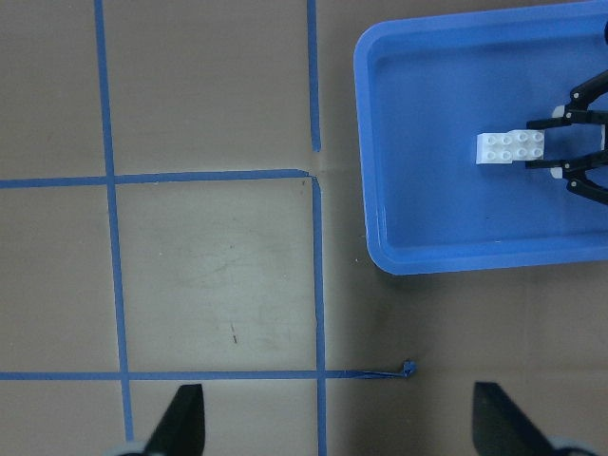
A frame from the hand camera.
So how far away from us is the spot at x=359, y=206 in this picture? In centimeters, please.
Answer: 50.4 centimeters.
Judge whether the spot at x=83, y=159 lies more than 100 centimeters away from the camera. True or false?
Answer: False.
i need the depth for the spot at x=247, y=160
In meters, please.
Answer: 0.505 meters.
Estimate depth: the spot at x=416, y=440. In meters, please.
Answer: 0.529 meters.
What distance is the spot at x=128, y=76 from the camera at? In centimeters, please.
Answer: 50.3 centimeters.
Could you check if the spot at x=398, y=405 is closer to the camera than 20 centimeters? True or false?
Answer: False.
